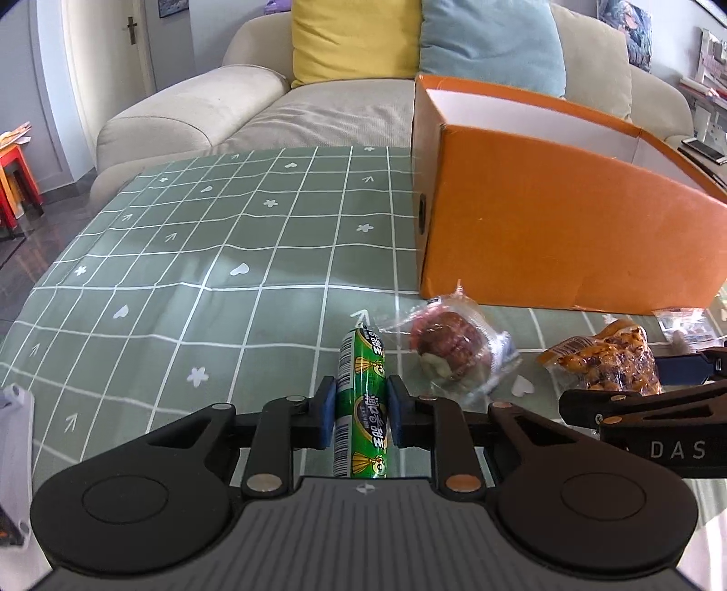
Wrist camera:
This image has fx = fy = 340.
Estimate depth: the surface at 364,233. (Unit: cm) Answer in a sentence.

The depth of the surface at 364,233 is 27.2 cm.

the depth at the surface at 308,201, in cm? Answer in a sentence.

From where the picture was taken, the surface at 308,201 is about 31.1 cm away.

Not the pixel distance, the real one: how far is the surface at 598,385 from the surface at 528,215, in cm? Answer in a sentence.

The distance separating the surface at 598,385 and the surface at 528,215 is roughly 9.8 cm.

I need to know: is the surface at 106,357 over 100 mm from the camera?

yep

